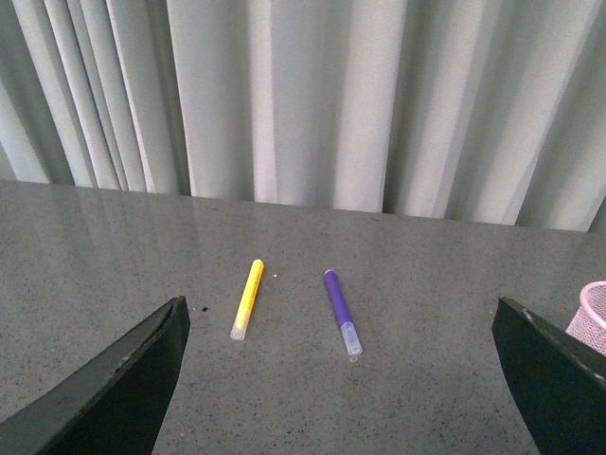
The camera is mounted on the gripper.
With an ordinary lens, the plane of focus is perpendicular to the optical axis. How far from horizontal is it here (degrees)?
60 degrees
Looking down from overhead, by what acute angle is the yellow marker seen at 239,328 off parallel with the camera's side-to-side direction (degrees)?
84 degrees
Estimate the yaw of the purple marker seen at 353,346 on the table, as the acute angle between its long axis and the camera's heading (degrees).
11 degrees
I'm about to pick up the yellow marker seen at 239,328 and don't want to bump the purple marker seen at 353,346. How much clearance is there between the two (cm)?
8 centimetres
